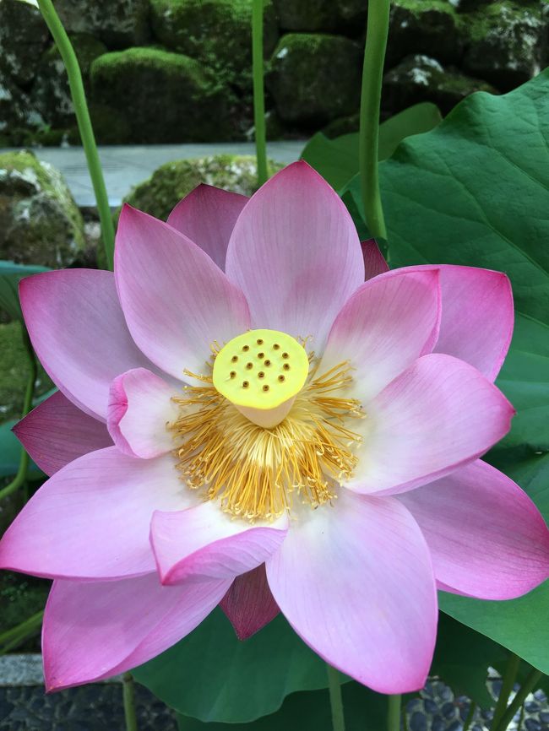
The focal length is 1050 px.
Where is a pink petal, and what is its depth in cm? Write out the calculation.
Position in the image: (360, 590)
Opposite edges: (321, 507), (407, 691)
Apparent size = sqrt((407 - 321)^2 + (691 - 507)^2) = 203 px
Physical size ≈ 6.9 cm
Distance = focal length * physical size / apparent size = 1050 * 6.9 / 203 = 35.7 cm
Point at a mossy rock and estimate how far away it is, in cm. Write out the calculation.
Position in the image: (192, 176)
Opposite edges: (124, 198), (279, 165)
Apparent size = sqrt((279 - 124)^2 + (198 - 165)^2) = 158 px
Physical size ≈ 33.0 cm
Distance = focal length * physical size / apparent size = 1050 * 33.0 / 158 = 219.3 cm
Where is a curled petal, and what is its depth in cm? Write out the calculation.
Position in the image: (116, 625)
Opposite edges: (42, 651), (226, 588)
Apparent size = sqrt((226 - 42)^2 + (651 - 588)^2) = 194 px
Physical size ≈ 6.7 cm
Distance = focal length * physical size / apparent size = 1050 * 6.7 / 194 = 36.3 cm
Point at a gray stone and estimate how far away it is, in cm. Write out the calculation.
Position in the image: (161, 96)
Opposite edges: (90, 71), (232, 128)
Apparent size = sqrt((232 - 90)^2 + (128 - 71)^2) = 153 px
Physical size ≈ 54.6 cm
Distance = focal length * physical size / apparent size = 1050 * 54.6 / 153 = 374.7 cm
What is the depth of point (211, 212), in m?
0.432
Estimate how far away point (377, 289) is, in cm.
39.2
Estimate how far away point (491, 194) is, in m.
0.485
